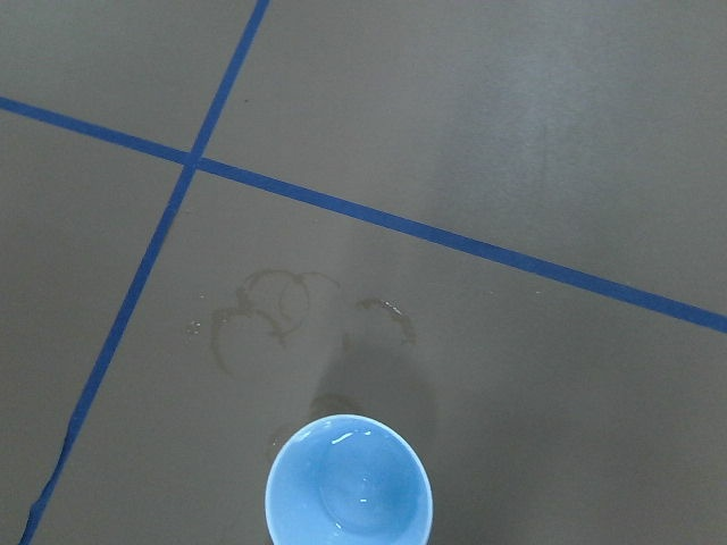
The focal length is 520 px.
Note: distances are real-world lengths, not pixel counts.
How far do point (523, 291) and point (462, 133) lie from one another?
0.387 ft

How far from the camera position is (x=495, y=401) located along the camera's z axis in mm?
328

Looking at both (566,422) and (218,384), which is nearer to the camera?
(566,422)

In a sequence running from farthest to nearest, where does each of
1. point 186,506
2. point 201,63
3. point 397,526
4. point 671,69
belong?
point 201,63
point 671,69
point 186,506
point 397,526

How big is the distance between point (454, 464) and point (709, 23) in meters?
0.348

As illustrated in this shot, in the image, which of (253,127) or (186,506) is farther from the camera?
(253,127)

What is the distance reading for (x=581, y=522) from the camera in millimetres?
308

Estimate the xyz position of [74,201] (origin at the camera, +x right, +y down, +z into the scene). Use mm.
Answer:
(-217, -52, 392)

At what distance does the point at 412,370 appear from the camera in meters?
0.338

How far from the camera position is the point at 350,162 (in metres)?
0.373

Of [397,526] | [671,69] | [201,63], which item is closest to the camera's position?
[397,526]

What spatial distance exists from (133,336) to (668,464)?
352mm

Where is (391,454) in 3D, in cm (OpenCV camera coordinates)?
(1.7, 11.2, 31.8)

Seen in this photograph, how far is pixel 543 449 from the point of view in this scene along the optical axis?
1.046 feet

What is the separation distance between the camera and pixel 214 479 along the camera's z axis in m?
0.338

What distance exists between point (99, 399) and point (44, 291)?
91 mm

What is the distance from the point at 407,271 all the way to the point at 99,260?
0.731 ft

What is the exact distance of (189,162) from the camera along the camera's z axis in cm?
38.8

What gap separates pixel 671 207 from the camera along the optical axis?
340mm

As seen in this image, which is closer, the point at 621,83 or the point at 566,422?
the point at 566,422

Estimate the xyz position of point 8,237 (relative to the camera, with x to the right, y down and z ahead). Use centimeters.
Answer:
(-26.7, -2.5, 39.2)

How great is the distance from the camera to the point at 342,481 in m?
0.322

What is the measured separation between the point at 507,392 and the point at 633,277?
0.109m
